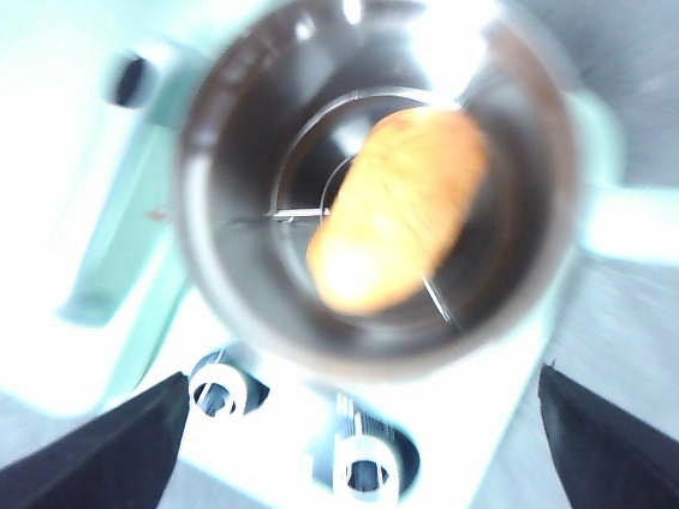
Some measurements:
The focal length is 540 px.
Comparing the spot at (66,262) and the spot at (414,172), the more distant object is the spot at (66,262).
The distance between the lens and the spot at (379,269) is 20.6 centimeters.
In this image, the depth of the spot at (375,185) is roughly 20.6 centimeters.
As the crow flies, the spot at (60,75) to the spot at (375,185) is 19.0 centimeters.
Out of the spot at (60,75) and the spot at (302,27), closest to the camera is the spot at (302,27).
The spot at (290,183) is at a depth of 26.0 centimeters.
